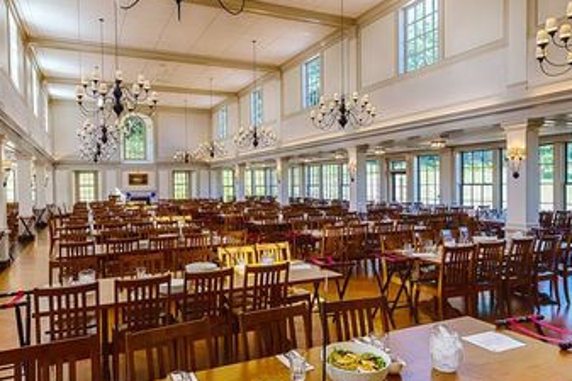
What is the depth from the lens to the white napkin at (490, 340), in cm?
235.3
